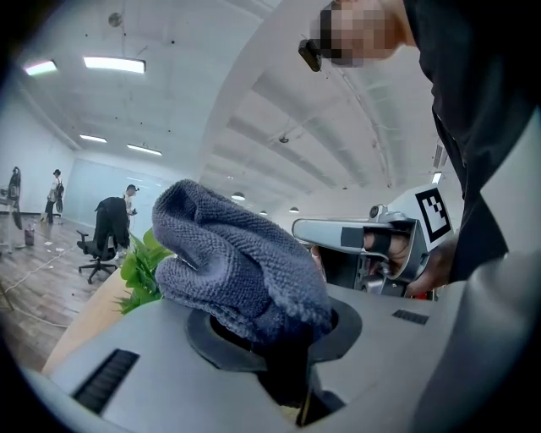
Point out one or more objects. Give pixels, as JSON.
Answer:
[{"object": "plant", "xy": [139, 271]}, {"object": "cloth", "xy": [237, 262]}]

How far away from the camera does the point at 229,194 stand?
20.225 feet

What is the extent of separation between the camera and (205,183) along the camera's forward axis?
6.104 meters
